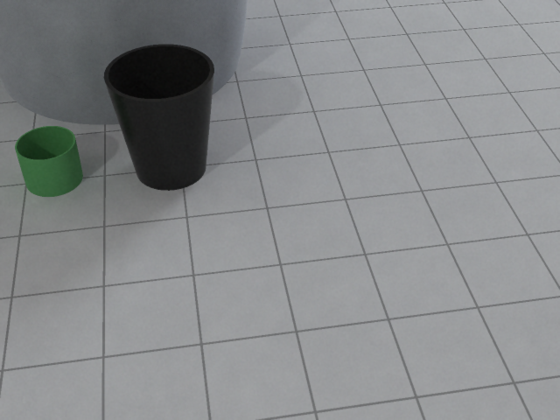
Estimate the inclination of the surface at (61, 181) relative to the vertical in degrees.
~1°.
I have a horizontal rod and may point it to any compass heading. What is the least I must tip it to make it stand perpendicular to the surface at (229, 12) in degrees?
~4°.
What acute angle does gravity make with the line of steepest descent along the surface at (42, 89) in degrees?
~9°.
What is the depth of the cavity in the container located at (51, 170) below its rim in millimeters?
~29 mm.
